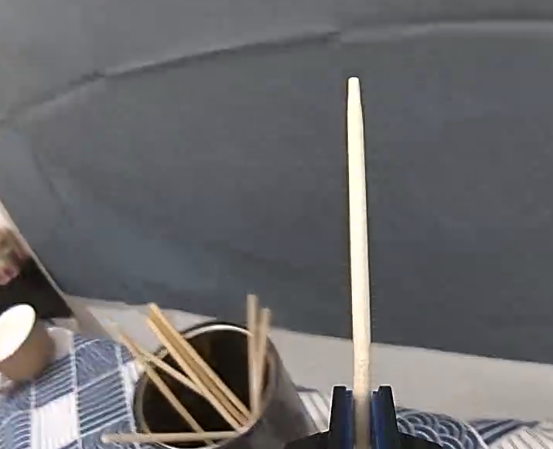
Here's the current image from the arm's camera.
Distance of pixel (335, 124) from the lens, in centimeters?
31.2 cm
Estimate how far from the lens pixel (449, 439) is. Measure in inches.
14.0 in
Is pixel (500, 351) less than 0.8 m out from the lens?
yes
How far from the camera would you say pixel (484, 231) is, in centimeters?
31.1 cm
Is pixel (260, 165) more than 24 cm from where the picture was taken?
yes
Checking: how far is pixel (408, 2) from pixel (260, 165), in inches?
6.7 in
